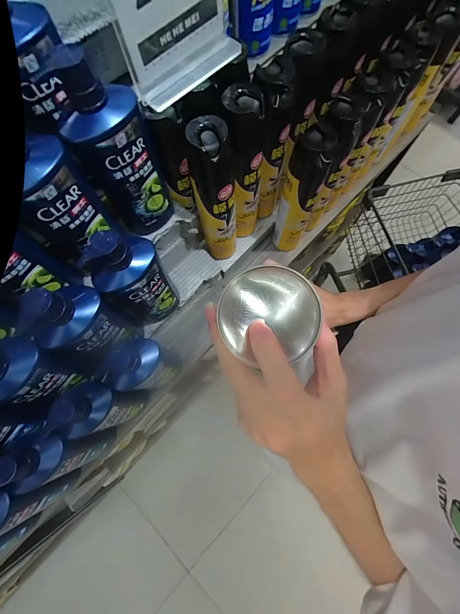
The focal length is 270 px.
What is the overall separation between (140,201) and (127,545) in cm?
173.6

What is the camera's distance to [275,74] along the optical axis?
0.36 metres

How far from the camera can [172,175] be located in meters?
0.43

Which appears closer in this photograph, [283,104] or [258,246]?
[283,104]

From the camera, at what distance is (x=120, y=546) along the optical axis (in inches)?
53.89

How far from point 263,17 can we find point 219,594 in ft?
6.07

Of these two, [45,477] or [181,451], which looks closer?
[45,477]

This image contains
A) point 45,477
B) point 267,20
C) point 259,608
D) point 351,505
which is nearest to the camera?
point 351,505

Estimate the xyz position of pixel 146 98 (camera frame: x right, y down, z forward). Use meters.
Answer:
(-0.103, -0.258, 0.337)

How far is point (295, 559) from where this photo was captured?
1.36m

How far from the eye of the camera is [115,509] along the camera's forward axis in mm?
1407

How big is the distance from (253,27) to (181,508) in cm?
170.6

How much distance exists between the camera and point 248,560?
1297 millimetres

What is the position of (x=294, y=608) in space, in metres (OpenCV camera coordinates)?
(0.297, 1.391, 1.259)

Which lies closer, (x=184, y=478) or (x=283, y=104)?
(x=283, y=104)

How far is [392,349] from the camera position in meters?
0.27

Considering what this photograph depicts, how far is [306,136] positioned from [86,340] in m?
0.41

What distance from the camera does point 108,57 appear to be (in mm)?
419

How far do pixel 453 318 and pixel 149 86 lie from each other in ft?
1.33

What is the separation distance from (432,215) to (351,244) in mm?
315

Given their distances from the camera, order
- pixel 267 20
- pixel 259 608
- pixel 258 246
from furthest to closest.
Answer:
pixel 259 608, pixel 258 246, pixel 267 20

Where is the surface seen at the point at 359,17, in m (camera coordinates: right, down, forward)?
(0.180, -0.401, 0.378)

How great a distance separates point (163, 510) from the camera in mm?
1292
